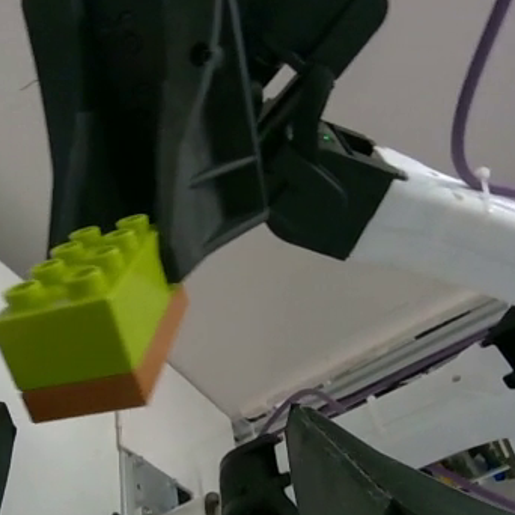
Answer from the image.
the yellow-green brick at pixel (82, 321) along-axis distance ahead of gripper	0.008 metres.
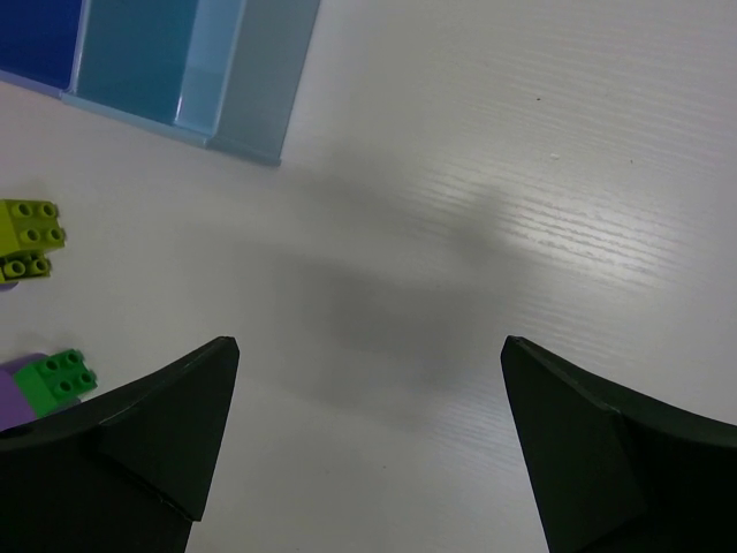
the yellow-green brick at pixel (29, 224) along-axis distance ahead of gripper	0.130 metres.
